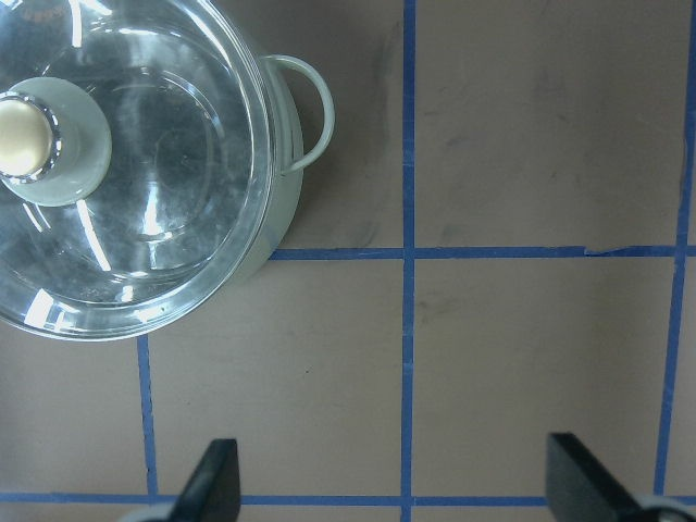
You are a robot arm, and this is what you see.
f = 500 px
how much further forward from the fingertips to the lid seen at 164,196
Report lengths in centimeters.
Roughly 20.8 cm ahead of the tips.
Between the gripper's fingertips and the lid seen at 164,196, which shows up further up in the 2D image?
The lid seen at 164,196 is further up in the 2D image.
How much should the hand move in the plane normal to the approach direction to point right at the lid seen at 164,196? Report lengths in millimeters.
Move the gripper 145 mm to the left and 86 mm up.
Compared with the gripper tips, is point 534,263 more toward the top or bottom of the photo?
Point 534,263 is closer to the top edge than the gripper tips.
